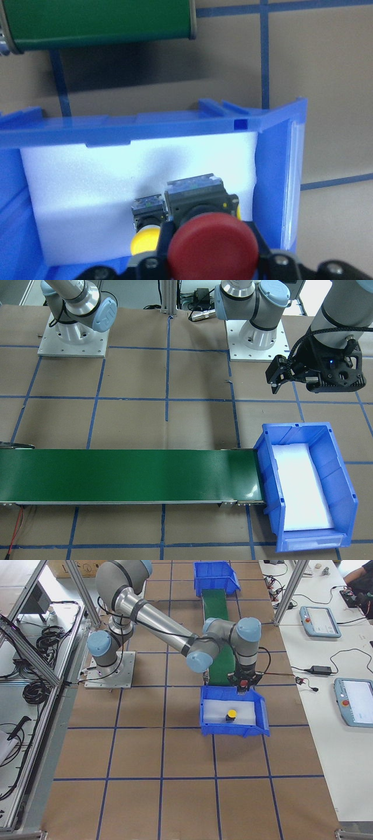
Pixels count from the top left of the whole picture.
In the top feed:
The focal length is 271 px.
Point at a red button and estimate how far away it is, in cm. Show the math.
Position in the image: (212, 241)
Opposite edges: (169, 246), (257, 246)
Size in the image = 257 - 169 = 88 px
Physical size ≈ 4.0 cm
Depth = focal length · physical size / size in the image = 271 · 4.0 / 88 = 12.3 cm
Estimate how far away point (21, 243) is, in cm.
27.6
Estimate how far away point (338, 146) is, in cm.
36.6
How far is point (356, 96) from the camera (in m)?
0.35
